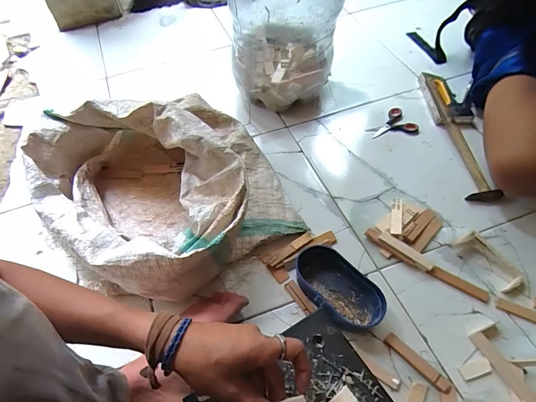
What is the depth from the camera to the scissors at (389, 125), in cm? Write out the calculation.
Edge pixels: (366, 130), (417, 125)
Actual size across the line of sight ≈ 12.4 cm
Size in pixels = √((417 - 366)² + (130 - 125)²) = 51 px
Focal length ≈ 330 px
Depth = focal length × actual size / size in pixels = 330 × 12.4 / 51 = 80.2 cm
